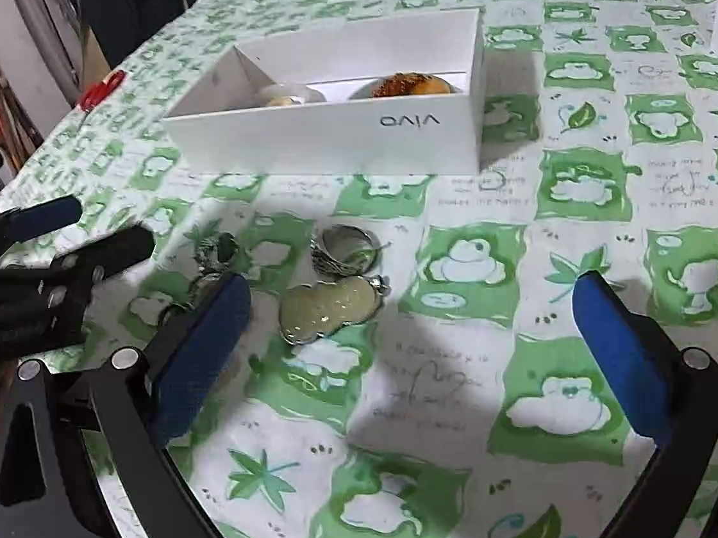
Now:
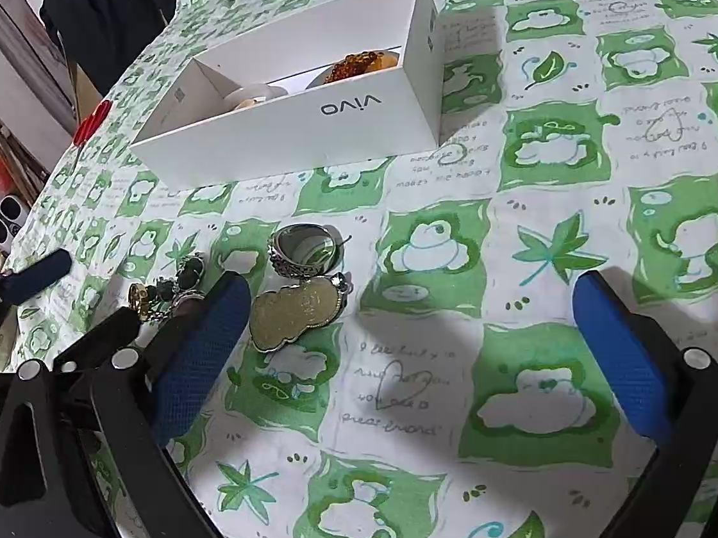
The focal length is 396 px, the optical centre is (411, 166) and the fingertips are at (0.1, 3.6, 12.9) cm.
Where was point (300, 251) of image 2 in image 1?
[338, 250]
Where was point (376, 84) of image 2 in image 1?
[440, 106]
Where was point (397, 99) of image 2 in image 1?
[452, 123]
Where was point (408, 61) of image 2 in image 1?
[471, 91]
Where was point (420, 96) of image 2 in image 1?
[474, 124]
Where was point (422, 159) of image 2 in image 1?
[463, 182]
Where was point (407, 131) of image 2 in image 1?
[452, 154]
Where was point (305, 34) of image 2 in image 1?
[352, 46]
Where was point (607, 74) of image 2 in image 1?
[633, 130]
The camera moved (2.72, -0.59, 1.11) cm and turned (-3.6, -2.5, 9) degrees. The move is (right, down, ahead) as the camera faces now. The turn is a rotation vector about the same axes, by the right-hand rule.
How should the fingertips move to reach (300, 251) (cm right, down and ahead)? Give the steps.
In image 1: (338, 250)
Lens distortion: small
Corrected for the turn = (338, 250) rotated by (3.6, 2.5, -9) degrees = (368, 233)
Shift in x = 368 - 300 = 68 px
Pixels from centre = 368 - 411 = -43 px
Depth = (focal length × move right - pixels from centre × move ahead) / shift = (396 × 2.72 - (-43) × 1.11) / 68 = (1077.12 - (-47.73)) / 68 = 1124.85 / 68 = 16.5 cm
Right of the camera ≈ -4.8 cm
Down from the camera ≈ 3.8 cm
Offset = (right, down, depth) - fingertips = (-4.8, 3.8, 16.5) - (0.1, 3.6, 12.9) = (-4.9, 0.2, 3.6) cm
Between the fingers? no
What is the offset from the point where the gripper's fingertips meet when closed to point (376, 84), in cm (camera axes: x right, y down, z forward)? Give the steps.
In image 1: (440, 106)
Lens distortion: small
Corrected for the turn = (440, 106) rotated by (3.6, 2.5, -9) degrees = (446, 75)
Shift in x = 446 - 376 = 70 px
Pixels from centre = 446 - 411 = 35 px
Depth = (focal length × move right - pixels from centre × move ahead) / shift = (396 × 2.72 - 35 × 1.11) / 70 = (1077.12 - 38.85) / 70 = 1038.27 / 70 = 14.8 cm
Right of the camera = (x - centre x) × depth / focal length = (376 - 411) × 14.8 / 396 = -1.3 cm
Down from the camera = (y - centre y) × depth / focal length = (84 - 166) × 14.8 / 396 = -3.1 cm
Offset = (right, down, depth) - fingertips = (-1.3, -3.1, 14.8) - (0.1, 3.6, 12.9) = (-1.4, -6.7, 1.9) cm
Between the fingers? no
